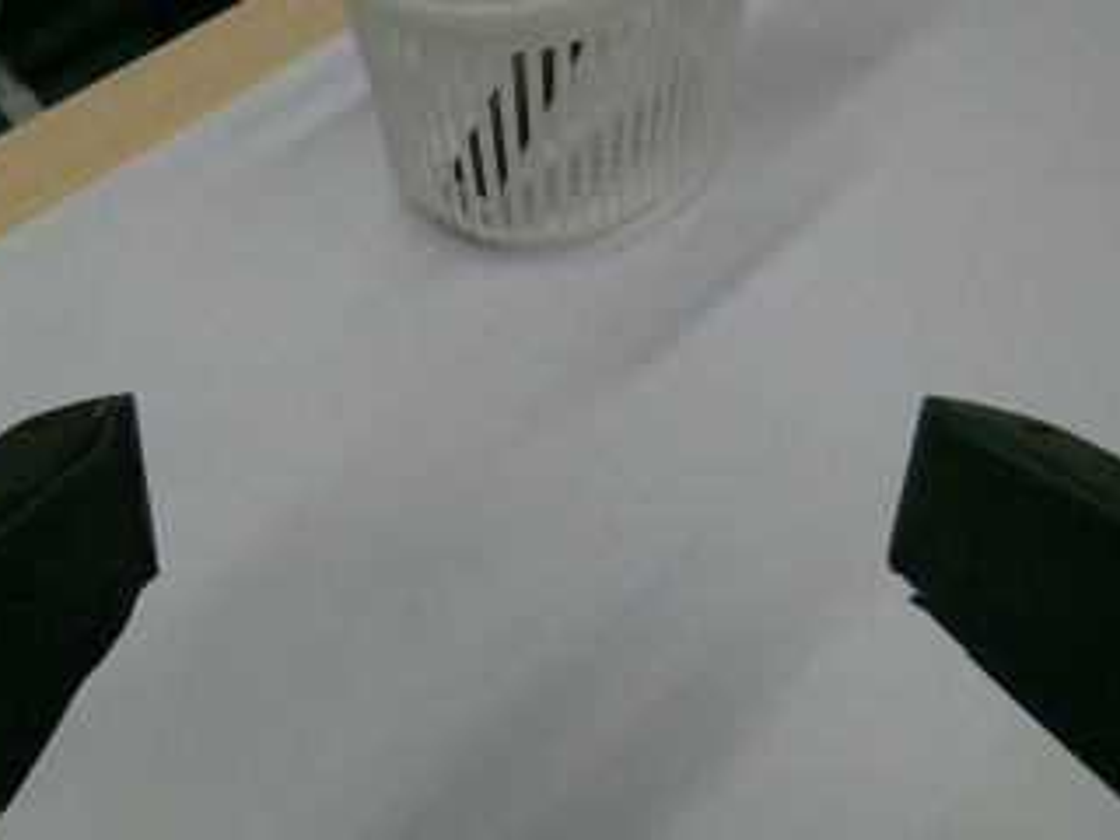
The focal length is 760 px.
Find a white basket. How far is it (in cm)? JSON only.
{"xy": [547, 96], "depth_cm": 20.7}
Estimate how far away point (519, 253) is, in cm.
26.1
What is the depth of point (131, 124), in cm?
35.7
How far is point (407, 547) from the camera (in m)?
0.21
